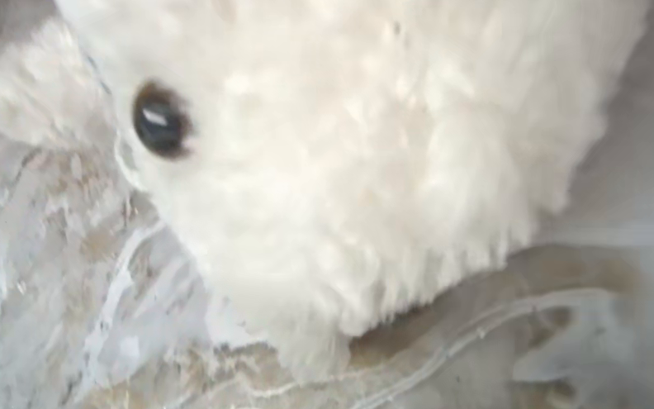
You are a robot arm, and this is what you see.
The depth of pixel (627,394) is 135mm.
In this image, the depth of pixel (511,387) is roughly 146mm.
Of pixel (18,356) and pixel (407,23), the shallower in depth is pixel (407,23).
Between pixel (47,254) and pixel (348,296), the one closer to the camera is pixel (348,296).
